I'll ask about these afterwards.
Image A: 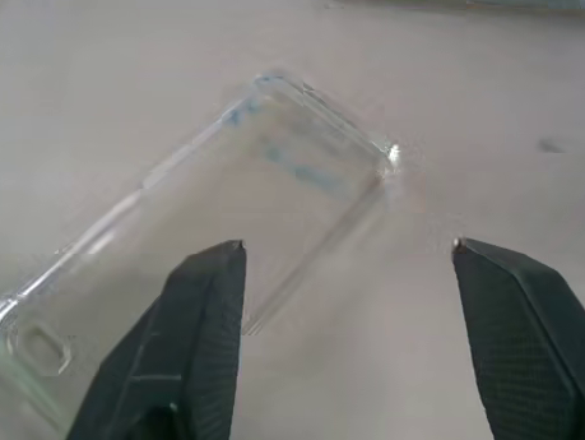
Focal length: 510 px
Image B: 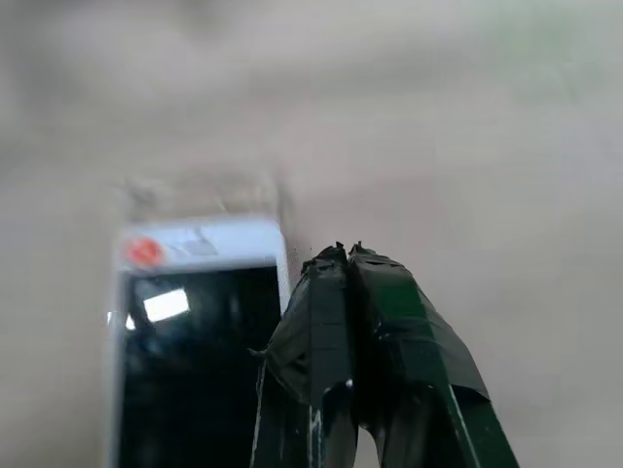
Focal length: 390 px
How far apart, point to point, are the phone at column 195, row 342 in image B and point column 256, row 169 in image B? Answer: ~70 mm
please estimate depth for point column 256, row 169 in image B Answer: ~156 mm
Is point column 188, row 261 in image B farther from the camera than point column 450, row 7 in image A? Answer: no
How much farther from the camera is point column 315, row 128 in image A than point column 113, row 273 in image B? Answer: 44 mm
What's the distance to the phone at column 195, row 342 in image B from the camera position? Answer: ~128 mm
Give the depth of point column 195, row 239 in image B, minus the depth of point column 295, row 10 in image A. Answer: -63 mm
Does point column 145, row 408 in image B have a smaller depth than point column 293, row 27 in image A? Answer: yes
